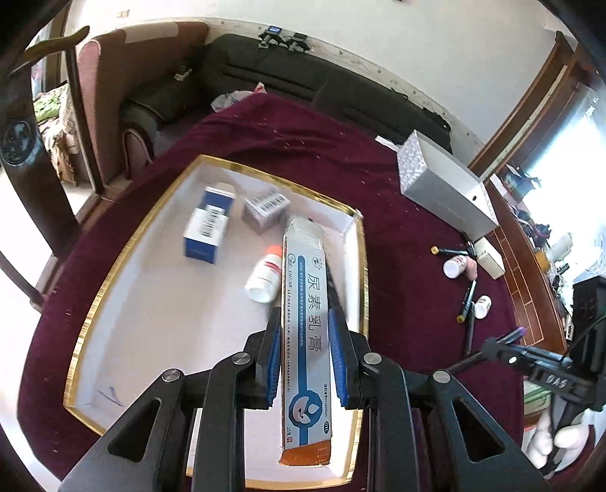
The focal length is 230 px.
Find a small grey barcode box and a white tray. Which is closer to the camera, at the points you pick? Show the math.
Small grey barcode box: at (264, 210), depth ≈ 24.2 cm
White tray: at (163, 310), depth ≈ 17.5 cm
Compare the depths: 17.5 < 24.2
Closer to the camera: white tray
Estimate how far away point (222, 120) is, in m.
0.359
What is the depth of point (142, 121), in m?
0.757
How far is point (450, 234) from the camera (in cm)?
48.0
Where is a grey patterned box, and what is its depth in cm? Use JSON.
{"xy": [434, 180], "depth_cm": 40.9}
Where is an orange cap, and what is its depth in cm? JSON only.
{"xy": [274, 250], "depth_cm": 23.9}
